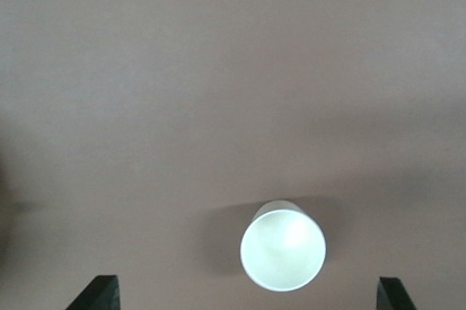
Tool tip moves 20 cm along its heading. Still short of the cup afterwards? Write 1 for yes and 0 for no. 1
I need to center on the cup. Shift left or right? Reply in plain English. right
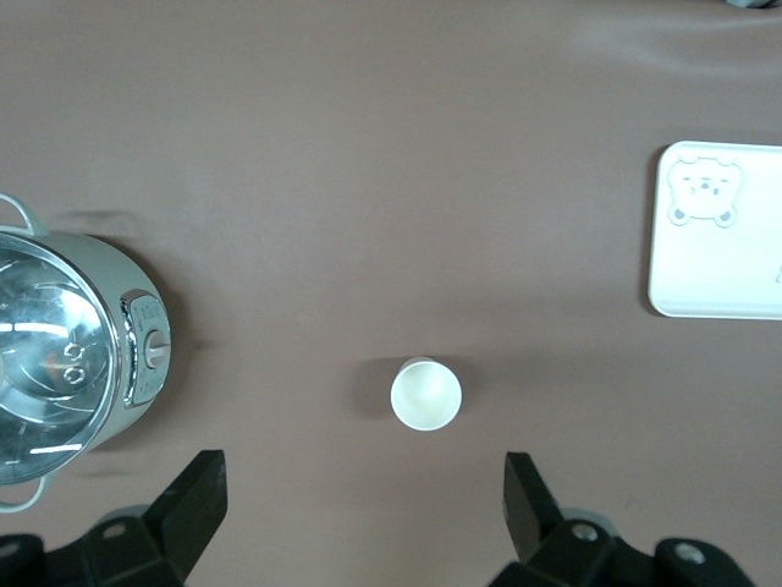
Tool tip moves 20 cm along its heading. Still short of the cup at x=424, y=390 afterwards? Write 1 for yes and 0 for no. 1
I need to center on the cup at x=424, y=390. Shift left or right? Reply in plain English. right
